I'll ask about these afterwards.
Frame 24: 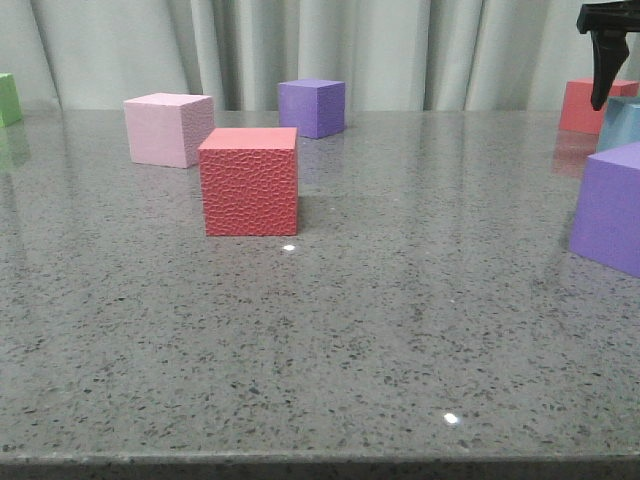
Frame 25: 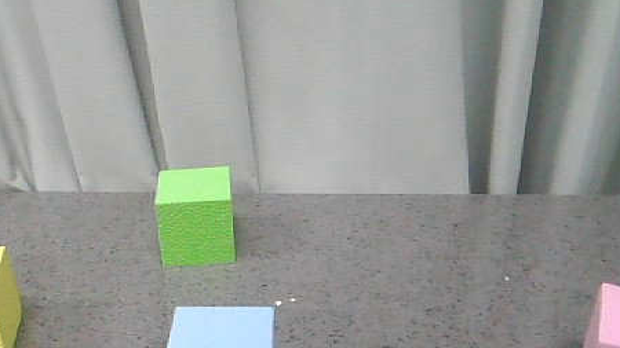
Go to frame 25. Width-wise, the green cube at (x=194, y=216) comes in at 6.1 cm.
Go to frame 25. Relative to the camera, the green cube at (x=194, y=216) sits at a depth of 53.4 cm.
